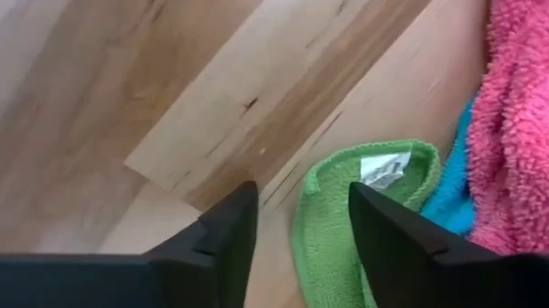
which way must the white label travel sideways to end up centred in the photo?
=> left
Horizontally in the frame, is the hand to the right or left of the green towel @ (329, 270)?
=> left
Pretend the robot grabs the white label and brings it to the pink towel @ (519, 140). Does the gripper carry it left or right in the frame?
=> right
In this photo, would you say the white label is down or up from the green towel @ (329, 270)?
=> up
